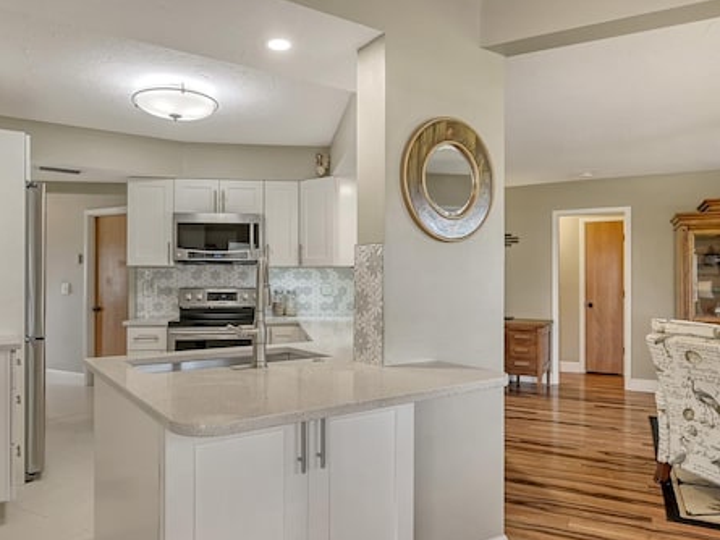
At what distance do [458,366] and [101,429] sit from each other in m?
1.43

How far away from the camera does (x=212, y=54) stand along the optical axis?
2470mm

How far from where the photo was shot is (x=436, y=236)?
2.36m

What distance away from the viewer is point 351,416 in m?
1.78

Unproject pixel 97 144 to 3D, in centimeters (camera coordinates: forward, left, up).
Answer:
(453, 215, 103)

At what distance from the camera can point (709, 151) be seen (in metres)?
5.20

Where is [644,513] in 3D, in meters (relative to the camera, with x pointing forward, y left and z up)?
(3.06, -1.51, -1.29)

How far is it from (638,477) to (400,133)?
109 inches

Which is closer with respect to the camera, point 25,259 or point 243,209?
point 25,259

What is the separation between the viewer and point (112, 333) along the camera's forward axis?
246 inches

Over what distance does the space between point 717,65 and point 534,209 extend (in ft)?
12.9

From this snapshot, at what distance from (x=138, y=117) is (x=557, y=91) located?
9.62 ft

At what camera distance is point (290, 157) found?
5144 millimetres

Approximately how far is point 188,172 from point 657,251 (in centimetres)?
502

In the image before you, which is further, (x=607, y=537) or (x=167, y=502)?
(x=607, y=537)

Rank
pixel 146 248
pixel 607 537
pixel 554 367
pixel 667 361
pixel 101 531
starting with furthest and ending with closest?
1. pixel 554 367
2. pixel 146 248
3. pixel 667 361
4. pixel 607 537
5. pixel 101 531

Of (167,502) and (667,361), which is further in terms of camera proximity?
(667,361)

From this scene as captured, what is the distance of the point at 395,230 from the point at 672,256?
515 centimetres

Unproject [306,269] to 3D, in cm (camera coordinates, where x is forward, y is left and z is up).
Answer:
(545, 52, 1)

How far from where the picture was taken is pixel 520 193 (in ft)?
23.4

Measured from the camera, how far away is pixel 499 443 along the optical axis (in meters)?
2.42

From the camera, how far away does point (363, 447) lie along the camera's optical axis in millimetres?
1809

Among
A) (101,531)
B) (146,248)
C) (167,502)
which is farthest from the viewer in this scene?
(146,248)
